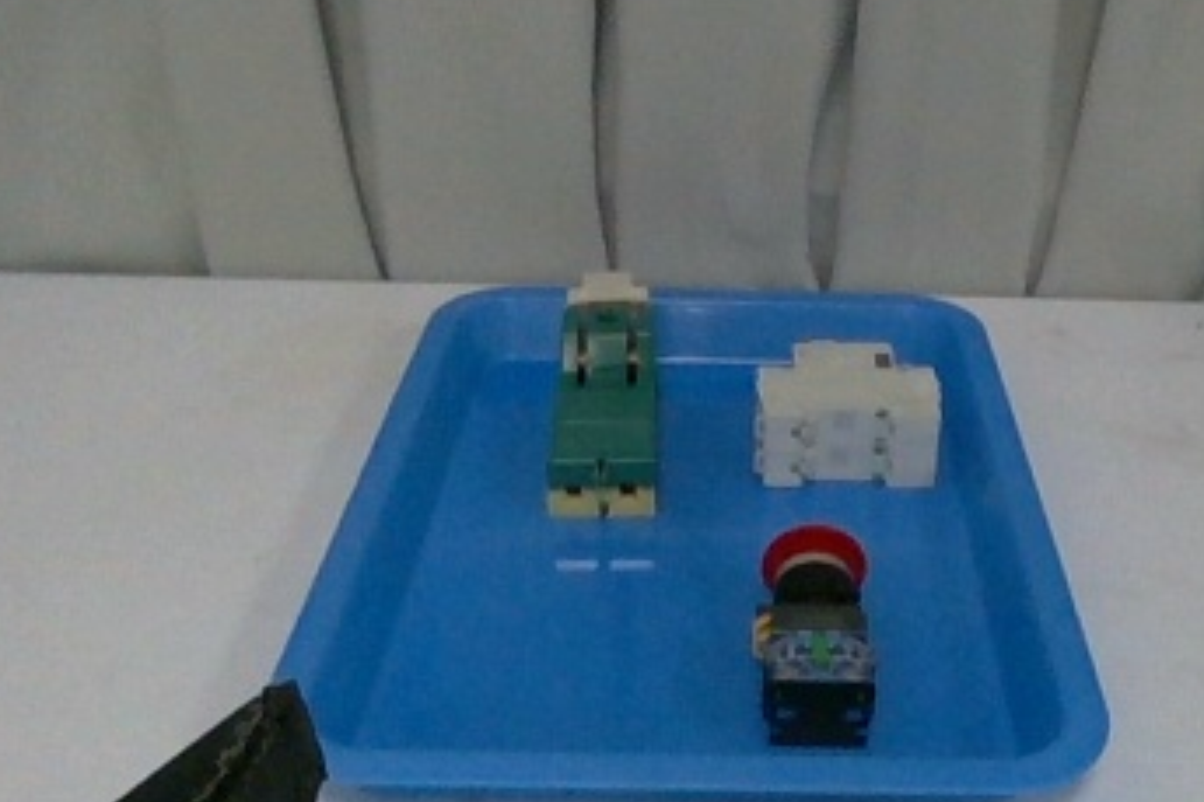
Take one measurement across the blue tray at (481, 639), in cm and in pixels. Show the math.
Physical span ≈ 26.1 cm
Edge pixels: (332, 537), (1053, 549)
Span in pixels = √((1053 - 332)² + (549 - 537)²) = 721 px
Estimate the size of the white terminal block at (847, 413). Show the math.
Physical span ≈ 7.6 cm
Edge pixels: (757, 413), (939, 413)
Span in pixels = 939 - 757 = 182 px
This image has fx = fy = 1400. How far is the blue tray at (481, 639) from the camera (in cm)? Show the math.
Distance = focal length · physical span / span in pixels = 1400 · 26.1 / 721 = 50.7 cm
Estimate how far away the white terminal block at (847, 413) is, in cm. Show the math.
Distance = focal length · physical span / span in pixels = 1400 · 7.6 / 182 = 58.5 cm
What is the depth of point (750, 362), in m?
0.684
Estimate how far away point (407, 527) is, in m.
0.543
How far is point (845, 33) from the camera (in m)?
0.666
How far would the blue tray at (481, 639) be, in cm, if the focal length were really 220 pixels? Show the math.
Distance = focal length · physical span / span in pixels = 220 · 26.1 / 721 = 8.0 cm
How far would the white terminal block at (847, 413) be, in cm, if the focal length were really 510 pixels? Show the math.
Distance = focal length · physical span / span in pixels = 510 · 7.6 / 182 = 21.3 cm
